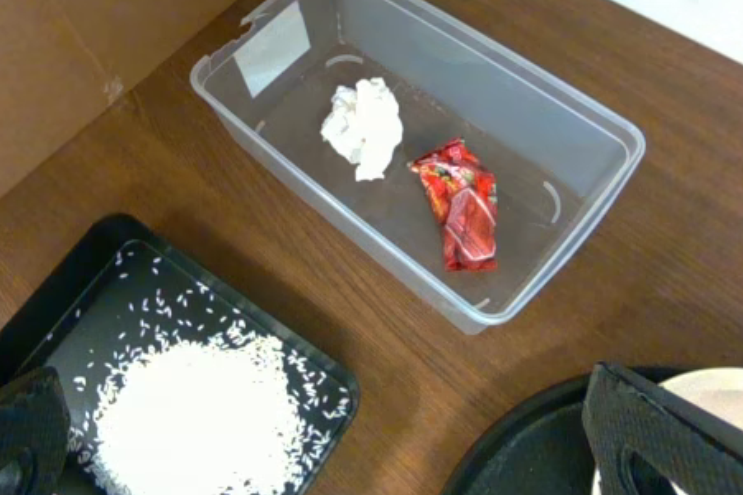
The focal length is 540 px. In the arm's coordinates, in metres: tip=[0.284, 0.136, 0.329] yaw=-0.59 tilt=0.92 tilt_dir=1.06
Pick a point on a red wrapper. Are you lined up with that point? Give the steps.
Red wrapper: pixel (458, 183)
Where the gripper would land if lowered vertically: (378, 452)
Gap right in the image ≈ 0.074 m
Gap up in the image ≈ 0.205 m
Image right, in the arm's axes = (cos(yaw), sin(yaw)) = (cos(-0.59), sin(-0.59)) = (0.831, -0.556)
Image up, in the arm's axes = (-sin(yaw), cos(yaw)) = (0.556, 0.831)
Move = gap right × image right + gap up × image up = 0.074 × (0.831, -0.556) + 0.205 × (0.556, 0.831) = (0.175, 0.129) m
Goal = tip + move = (0.284, 0.136) + (0.175, 0.129) = (0.459, 0.265) m
Distance to move = √(0.175² + 0.129²) = 0.217 m
Lined up (within 0.02 m)? 0.217 ≥ 0.02, so no
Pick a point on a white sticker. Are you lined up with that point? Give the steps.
White sticker: pixel (280, 43)
Where the gripper would land if lowered vertically: (378, 452)
Gap right in the image ≈ -0.079 m
Gap up in the image ≈ 0.347 m
Image right, in the arm's axes = (cos(yaw), sin(yaw)) = (cos(-0.59), sin(-0.59)) = (0.831, -0.556)
Image up, in the arm's axes = (-sin(yaw), cos(yaw)) = (0.556, 0.831)
Move = gap right × image right + gap up × image up = -0.079 × (0.831, -0.556) + 0.347 × (0.556, 0.831) = (0.127, 0.332) m
Goal = tip + move = (0.284, 0.136) + (0.127, 0.332) = (0.411, 0.468) m
Distance to move = √(0.127² + 0.332²) = 0.355 m
Lined up (within 0.02 m)? 0.355 ≥ 0.02, so no
